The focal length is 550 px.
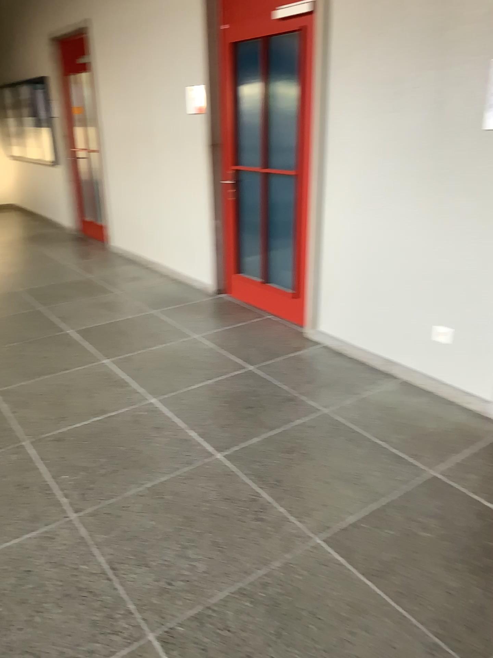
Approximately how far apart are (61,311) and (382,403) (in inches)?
108

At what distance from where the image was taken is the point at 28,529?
6.97 ft

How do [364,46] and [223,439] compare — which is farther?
[364,46]

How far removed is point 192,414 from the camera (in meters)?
2.92

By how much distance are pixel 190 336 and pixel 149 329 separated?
36 centimetres

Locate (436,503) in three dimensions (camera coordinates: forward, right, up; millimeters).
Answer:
(2225, 767, -716)

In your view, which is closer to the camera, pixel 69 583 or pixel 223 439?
pixel 69 583

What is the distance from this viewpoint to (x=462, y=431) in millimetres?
2725

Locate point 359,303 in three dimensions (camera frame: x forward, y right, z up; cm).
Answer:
(352, 72, 15)

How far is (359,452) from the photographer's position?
2.57 metres

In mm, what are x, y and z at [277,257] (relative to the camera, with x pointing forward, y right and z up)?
(4219, 229, 538)

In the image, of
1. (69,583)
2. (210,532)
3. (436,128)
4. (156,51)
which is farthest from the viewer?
(156,51)

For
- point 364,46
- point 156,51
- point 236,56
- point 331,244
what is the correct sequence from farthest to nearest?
point 156,51 > point 236,56 > point 331,244 > point 364,46

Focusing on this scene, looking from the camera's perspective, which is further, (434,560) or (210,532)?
(210,532)

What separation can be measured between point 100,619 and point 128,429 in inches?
44.8

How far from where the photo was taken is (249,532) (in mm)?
2086

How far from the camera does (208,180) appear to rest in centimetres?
470

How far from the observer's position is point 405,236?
10.2 ft

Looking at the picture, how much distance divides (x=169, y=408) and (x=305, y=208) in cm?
172

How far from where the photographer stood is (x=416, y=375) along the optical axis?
323 cm

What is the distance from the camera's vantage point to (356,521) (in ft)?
6.98

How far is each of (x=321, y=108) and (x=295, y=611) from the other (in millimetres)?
2904

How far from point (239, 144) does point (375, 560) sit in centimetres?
332
